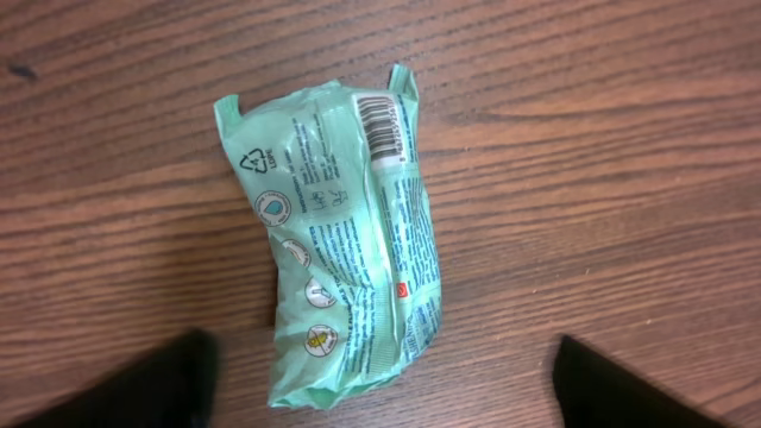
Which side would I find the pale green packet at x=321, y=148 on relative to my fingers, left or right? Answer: My answer: left.
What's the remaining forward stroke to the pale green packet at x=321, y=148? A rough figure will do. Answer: Around 6 centimetres to go.
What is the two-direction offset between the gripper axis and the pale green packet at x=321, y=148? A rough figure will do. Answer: You'd move 2 centimetres left and 3 centimetres up.
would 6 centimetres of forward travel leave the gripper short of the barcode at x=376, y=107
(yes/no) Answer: Yes
